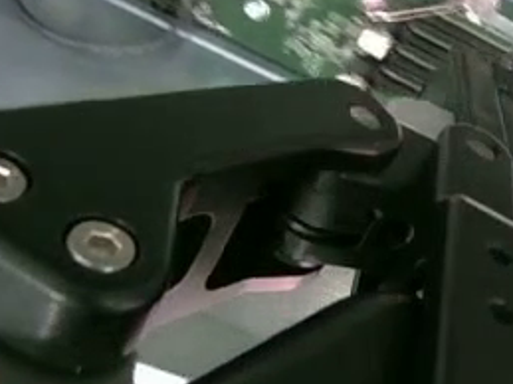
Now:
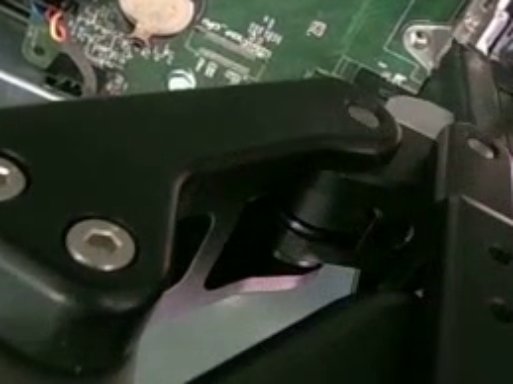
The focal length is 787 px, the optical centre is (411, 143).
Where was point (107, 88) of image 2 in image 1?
[195, 14]
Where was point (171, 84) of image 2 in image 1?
[246, 8]
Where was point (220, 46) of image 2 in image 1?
out of view
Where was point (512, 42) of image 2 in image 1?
out of view
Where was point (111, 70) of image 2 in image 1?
out of view
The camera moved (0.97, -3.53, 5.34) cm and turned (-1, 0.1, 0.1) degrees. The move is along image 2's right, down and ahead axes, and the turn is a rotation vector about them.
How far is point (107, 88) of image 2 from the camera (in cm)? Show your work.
In image 1: (195, 14)
Lens distortion: small
Without the rotation = (195, 14) rotated by (1, -0.1, -0.1) degrees = (193, 0)
Parallax in y = 0 - 88 = -88 px
Pixels from centre = 0 - 143 = -143 px
Depth = (focal length * move down - pixels from centre * move ahead) / parallax = (787 * (-3.53) - (-143) * 5.34) / (-88) = (-2778.11 - (-763.62)) / (-88) = -2014.49 / (-88) = 22.9 cm
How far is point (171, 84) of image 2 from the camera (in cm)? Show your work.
In image 1: (246, 8)
Lens distortion: small
Without the rotation = (246, 8) rotated by (1, -0.1, -0.1) degrees = (244, -6)
Parallax in y = -6 - 84 = -90 px
Pixels from centre = -6 - 143 = -149 px
Depth = (focal length * move down - pixels from centre * move ahead) / parallax = (787 * (-3.53) - (-149) * 5.34) / (-90) = (-2778.11 - (-795.66)) / (-90) = -1982.45 / (-90) = 22.0 cm
